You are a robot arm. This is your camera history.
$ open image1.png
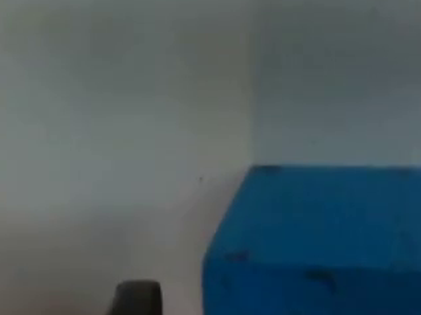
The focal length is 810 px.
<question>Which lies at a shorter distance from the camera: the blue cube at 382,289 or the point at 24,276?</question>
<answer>blue cube at 382,289</answer>
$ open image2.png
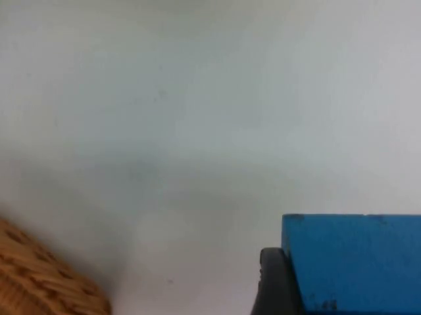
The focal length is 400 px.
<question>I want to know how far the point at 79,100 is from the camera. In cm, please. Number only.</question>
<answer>27.8</answer>
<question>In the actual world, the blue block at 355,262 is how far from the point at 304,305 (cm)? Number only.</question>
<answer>1.9</answer>
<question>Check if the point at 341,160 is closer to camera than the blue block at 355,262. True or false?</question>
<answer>False</answer>
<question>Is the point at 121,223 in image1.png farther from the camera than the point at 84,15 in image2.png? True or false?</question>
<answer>False</answer>
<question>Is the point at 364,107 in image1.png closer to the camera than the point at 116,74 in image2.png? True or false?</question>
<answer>True</answer>
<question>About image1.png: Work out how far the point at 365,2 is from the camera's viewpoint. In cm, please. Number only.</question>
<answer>15.4</answer>
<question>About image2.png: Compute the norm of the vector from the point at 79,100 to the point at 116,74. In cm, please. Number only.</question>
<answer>3.2</answer>
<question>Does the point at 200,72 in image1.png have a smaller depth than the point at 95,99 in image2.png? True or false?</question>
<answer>True</answer>
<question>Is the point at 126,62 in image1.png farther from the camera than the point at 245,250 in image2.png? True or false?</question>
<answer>False</answer>
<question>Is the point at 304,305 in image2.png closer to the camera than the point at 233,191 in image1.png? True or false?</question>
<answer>True</answer>
